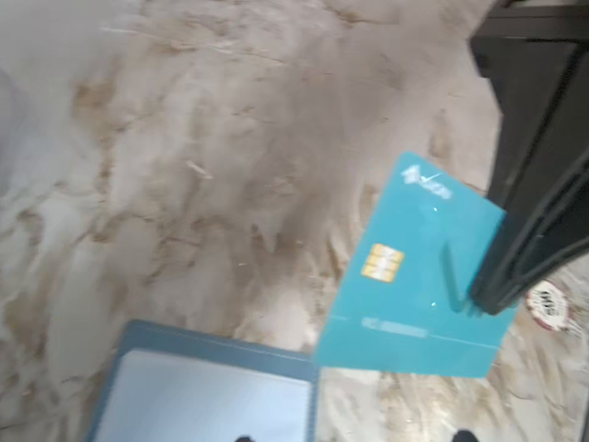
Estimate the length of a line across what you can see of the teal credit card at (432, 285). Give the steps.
Actual size ≈ 5.3 cm
Edges: (395, 372), (474, 192)
Size in the image = √((474 - 395)² + (372 - 192)²) = 197 px
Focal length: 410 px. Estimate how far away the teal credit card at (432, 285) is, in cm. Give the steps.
Depth = focal length · actual size / size in the image = 410 · 5.3 / 197 = 11.0 cm
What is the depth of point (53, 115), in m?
0.239
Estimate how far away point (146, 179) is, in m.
0.245
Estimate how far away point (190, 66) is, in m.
0.290
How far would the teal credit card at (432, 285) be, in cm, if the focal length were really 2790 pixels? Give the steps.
Depth = focal length · actual size / size in the image = 2790 · 5.3 / 197 = 75.1 cm
